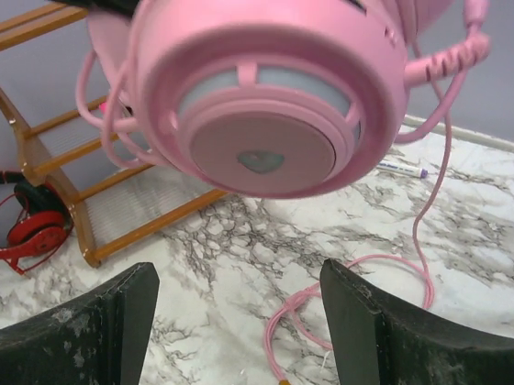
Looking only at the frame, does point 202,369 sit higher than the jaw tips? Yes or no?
No.
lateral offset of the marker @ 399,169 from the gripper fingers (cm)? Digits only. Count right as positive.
+22.8
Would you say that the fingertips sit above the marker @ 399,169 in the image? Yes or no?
No.
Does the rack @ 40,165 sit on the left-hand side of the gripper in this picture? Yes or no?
Yes.
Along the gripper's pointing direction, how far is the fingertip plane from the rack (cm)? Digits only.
27.4
